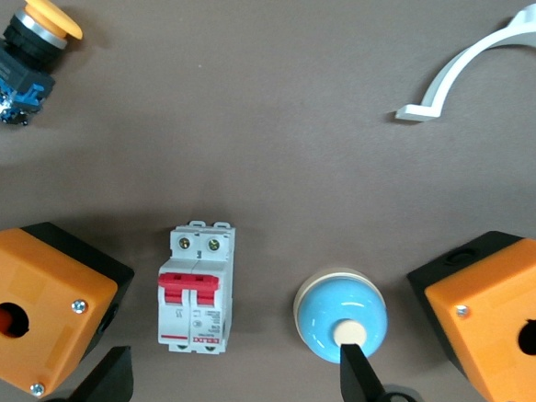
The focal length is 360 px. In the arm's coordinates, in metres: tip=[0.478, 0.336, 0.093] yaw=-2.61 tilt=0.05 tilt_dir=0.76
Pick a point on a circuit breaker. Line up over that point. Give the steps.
Circuit breaker: at (196, 299)
Where the gripper would land: (250, 287)
Gap right in the image: about -0.024 m
Gap up in the image: about 0.016 m (measured parallel to the ground, though from here the point appears below the landing spot)
Image right, in the arm's axes = (cos(yaw), sin(yaw)) = (cos(-2.61), sin(-2.61)) = (-0.862, -0.507)
Image up, in the arm's axes = (-sin(yaw), cos(yaw)) = (0.507, -0.862)
Move = gap right * image right + gap up * image up = -0.024 * (-0.862, -0.507) + 0.016 * (0.507, -0.862) = (0.029, -0.002) m
Target = tip + move = (0.478, 0.336) + (0.029, -0.002) = (0.507, 0.334) m
Length of the move = sqrt(0.029^2 + (-0.002)^2) = 0.029 m
Lined up already (within 0.02 m)? 0.029 >= 0.02, so no
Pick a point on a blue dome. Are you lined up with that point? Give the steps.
Blue dome: at (341, 313)
Where the gripper would land: (250, 287)
Gap right in the image: about 0.060 m
Gap up in the image: about -0.005 m
Image right, in the arm's axes = (cos(yaw), sin(yaw)) = (cos(-2.61), sin(-2.61)) = (-0.862, -0.507)
Image up, in the arm's axes = (-sin(yaw), cos(yaw)) = (0.507, -0.862)
Move = gap right * image right + gap up * image up = 0.060 * (-0.862, -0.507) + (-0.005) * (0.507, -0.862) = (-0.054, -0.026) m
Target = tip + move = (0.478, 0.336) + (-0.054, -0.026) = (0.424, 0.310) m
Length of the move = sqrt((-0.054)^2 + (-0.026)^2) = 0.060 m
Lined up (within 0.02 m)? 0.060 >= 0.02, so no
